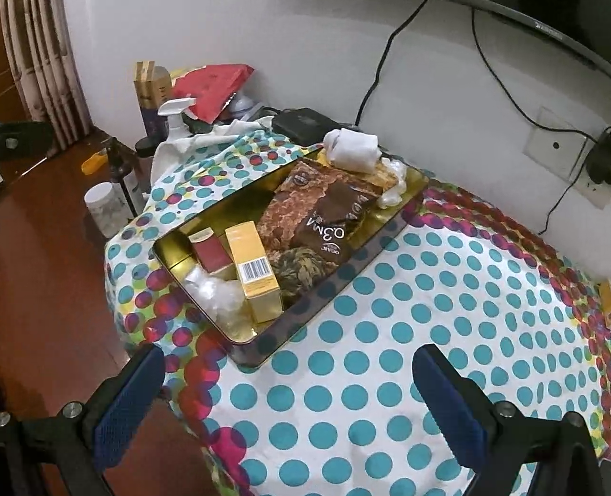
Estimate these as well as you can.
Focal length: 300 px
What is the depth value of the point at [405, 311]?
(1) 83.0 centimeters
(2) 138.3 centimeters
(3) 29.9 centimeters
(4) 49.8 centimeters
3
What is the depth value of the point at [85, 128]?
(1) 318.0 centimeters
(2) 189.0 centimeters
2
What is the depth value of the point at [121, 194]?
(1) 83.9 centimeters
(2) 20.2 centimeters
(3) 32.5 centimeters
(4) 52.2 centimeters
4
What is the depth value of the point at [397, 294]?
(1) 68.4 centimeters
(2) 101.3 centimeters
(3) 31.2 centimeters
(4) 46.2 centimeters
3
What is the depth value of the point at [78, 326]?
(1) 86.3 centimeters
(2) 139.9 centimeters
1
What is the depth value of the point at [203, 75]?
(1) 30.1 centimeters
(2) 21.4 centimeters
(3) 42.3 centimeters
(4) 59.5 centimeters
4
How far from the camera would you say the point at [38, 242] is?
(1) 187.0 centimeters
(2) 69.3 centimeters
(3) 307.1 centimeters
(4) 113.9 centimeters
4
